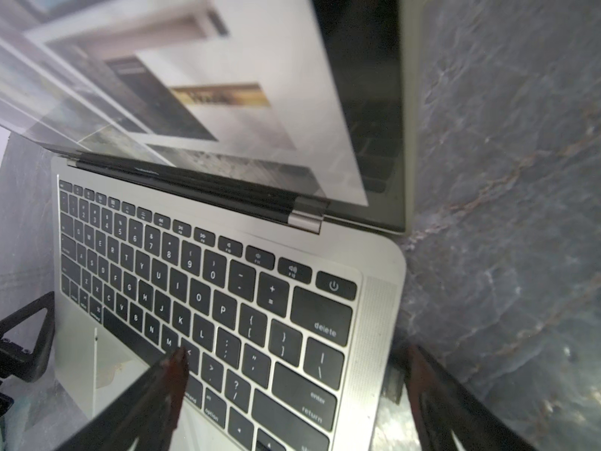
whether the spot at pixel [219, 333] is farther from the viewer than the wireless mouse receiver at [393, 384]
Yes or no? yes
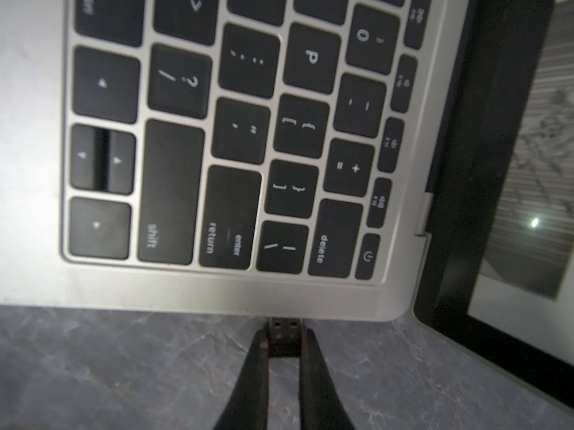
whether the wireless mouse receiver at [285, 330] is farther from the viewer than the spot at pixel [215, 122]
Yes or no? yes
